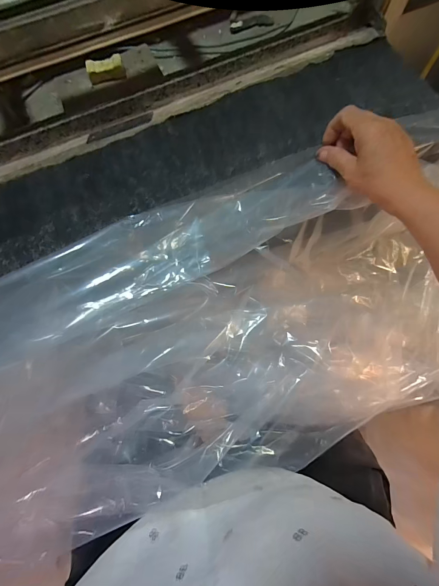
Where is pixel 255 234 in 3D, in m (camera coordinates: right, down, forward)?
(0.044, -0.070, 0.344)

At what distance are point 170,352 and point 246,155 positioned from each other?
0.900 ft

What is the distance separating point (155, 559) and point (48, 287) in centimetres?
28.5

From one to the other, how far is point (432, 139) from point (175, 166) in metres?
0.339

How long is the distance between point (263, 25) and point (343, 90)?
0.180 m

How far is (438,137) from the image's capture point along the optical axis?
0.377 meters

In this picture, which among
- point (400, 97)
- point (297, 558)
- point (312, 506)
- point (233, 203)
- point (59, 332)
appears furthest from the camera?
point (400, 97)

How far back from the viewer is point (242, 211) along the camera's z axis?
13.88 inches

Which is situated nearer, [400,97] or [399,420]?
[400,97]

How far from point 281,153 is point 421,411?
71.6cm

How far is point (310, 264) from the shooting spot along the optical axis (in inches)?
16.89

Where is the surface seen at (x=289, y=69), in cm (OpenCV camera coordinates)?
(10.3, -33.0, 42.4)

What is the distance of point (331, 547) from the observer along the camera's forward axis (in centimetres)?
21.6

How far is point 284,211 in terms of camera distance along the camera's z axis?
0.354 m

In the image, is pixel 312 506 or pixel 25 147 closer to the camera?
pixel 312 506

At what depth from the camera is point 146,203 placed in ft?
1.206

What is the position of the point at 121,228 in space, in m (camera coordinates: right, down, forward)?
(-0.104, -0.068, 0.305)

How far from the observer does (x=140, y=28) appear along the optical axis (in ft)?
1.082

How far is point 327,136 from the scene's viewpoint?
36.4 centimetres

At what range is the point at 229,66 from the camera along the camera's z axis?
1.332ft

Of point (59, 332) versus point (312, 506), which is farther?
point (59, 332)

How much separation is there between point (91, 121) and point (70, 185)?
0.098 meters

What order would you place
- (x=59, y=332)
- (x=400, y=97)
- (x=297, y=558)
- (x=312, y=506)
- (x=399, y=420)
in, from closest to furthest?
(x=297, y=558)
(x=312, y=506)
(x=59, y=332)
(x=400, y=97)
(x=399, y=420)
